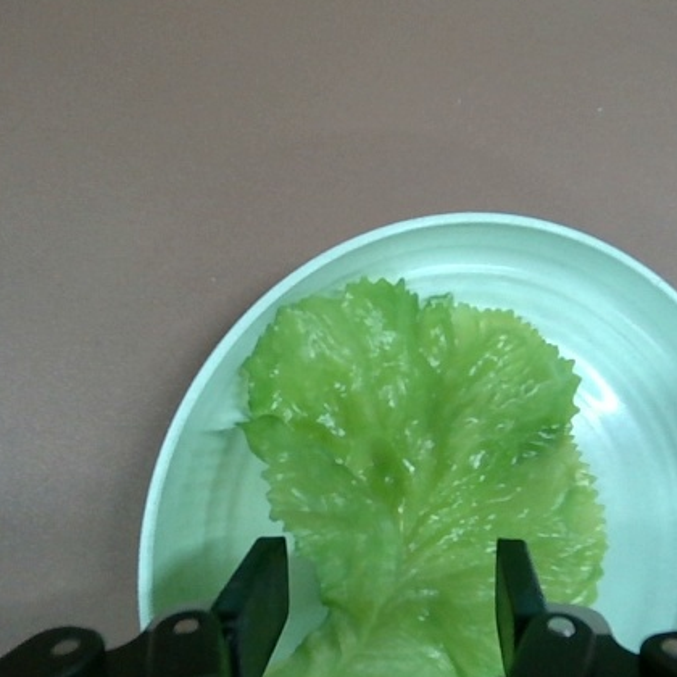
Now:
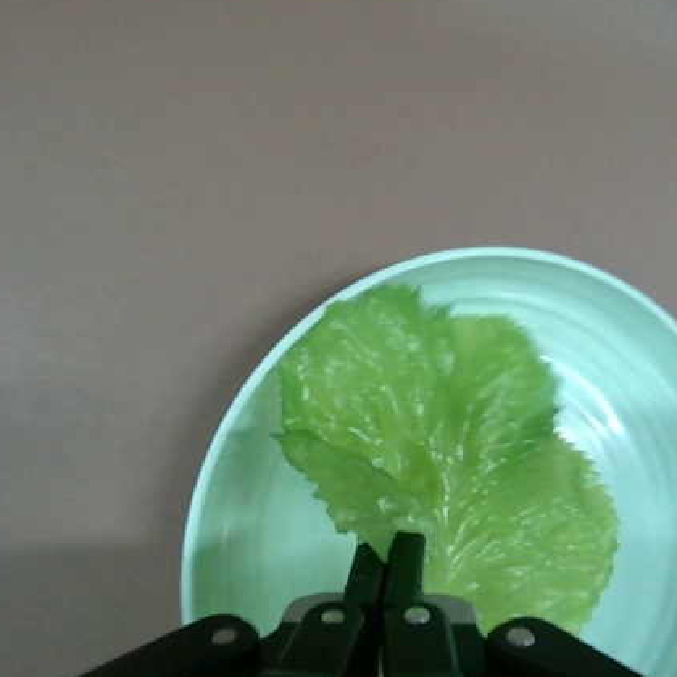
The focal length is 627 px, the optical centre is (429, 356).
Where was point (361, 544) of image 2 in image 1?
on the gripper
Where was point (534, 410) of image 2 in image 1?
moved
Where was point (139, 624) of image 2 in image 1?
hidden
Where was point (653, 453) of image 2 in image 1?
[654, 425]
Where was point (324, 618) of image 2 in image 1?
on the gripper
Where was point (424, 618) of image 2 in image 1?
on the gripper
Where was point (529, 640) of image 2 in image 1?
on the gripper
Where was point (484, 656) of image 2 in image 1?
on the gripper
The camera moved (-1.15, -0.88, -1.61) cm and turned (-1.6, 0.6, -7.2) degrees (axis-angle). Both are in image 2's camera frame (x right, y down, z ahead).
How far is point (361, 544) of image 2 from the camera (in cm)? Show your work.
Same point in image 1: it moves with the camera, so can't triangulate
Depth ~ 15.3 cm
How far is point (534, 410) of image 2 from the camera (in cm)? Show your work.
Same point in image 1: it moved, so can't triangulate
Depth ~ 18.2 cm
